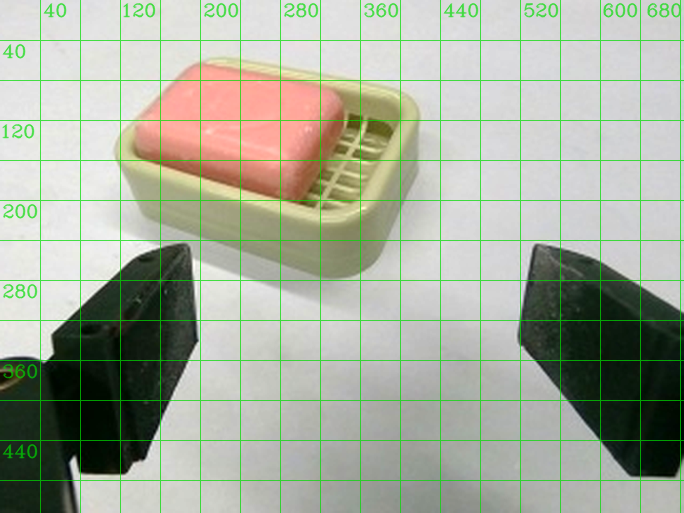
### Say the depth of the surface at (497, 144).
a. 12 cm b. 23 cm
b. 23 cm

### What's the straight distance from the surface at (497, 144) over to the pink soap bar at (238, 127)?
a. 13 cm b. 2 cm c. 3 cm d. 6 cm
a. 13 cm

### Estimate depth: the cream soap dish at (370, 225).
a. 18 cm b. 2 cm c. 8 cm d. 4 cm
a. 18 cm

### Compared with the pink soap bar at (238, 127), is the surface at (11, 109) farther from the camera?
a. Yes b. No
a. Yes

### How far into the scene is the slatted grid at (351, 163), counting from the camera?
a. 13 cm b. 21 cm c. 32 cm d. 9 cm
b. 21 cm

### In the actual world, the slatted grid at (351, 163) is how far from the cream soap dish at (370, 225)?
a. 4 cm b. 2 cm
a. 4 cm

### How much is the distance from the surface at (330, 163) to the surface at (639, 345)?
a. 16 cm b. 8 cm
a. 16 cm

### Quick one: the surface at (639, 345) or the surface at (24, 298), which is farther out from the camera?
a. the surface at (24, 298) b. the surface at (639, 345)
a. the surface at (24, 298)

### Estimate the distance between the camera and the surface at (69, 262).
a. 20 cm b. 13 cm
a. 20 cm

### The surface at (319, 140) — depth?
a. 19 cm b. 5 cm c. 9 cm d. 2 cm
a. 19 cm

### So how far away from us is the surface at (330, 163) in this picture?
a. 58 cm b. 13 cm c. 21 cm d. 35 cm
c. 21 cm

